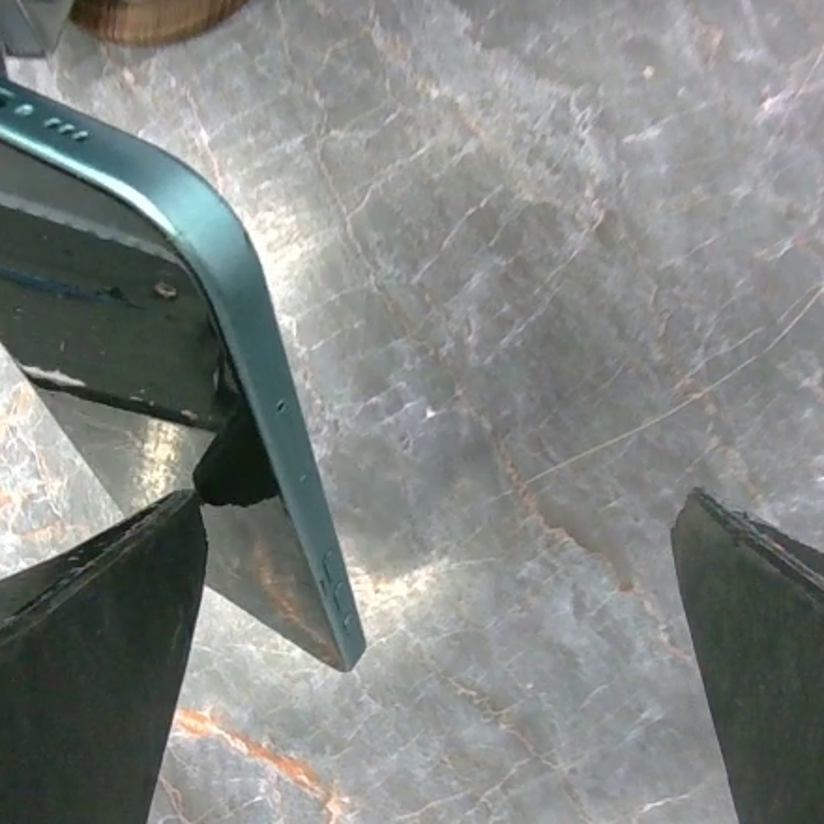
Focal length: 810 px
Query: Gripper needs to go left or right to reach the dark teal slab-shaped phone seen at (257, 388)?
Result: Left.
